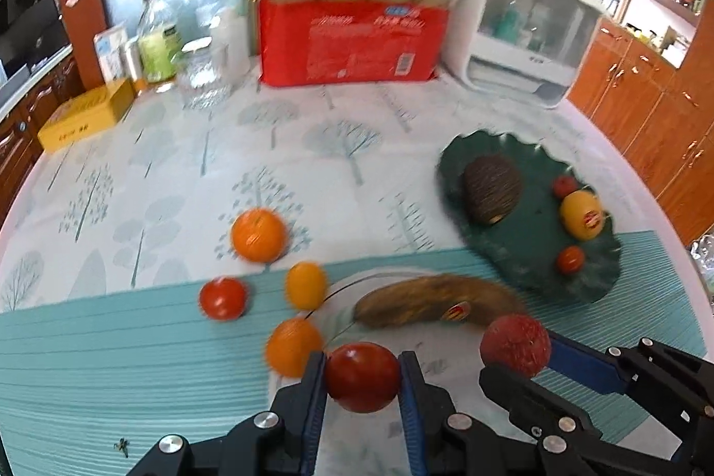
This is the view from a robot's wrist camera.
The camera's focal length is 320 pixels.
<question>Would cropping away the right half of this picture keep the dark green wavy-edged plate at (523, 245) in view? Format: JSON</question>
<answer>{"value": "no"}</answer>
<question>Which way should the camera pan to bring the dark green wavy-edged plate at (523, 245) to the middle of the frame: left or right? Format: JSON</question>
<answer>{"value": "right"}</answer>
